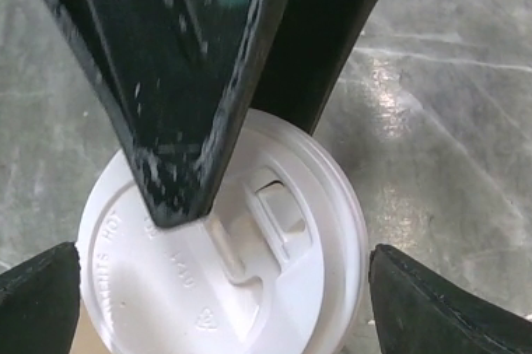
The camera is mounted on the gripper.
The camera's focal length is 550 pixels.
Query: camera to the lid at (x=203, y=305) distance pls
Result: 15.2 centimeters
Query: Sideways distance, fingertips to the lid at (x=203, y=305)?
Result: left: 0.6 centimeters
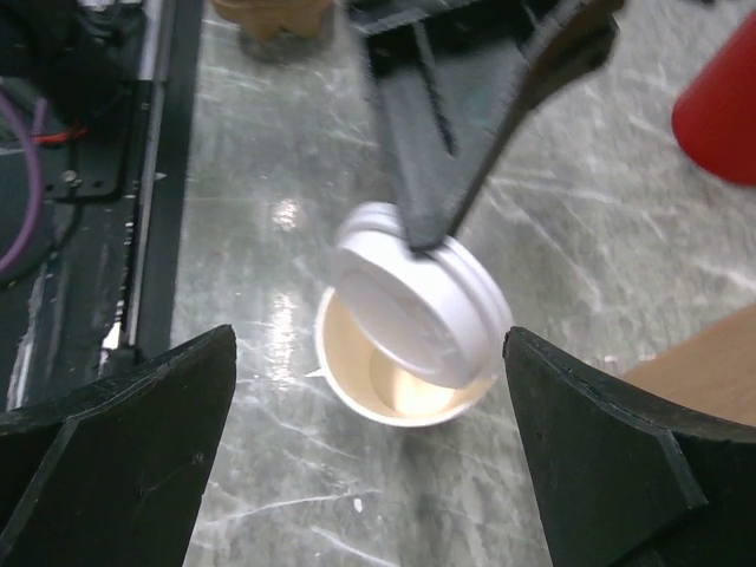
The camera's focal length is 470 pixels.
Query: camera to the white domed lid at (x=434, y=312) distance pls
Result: 15.8 centimeters
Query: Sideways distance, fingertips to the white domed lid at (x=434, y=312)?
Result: right: 2.1 centimeters
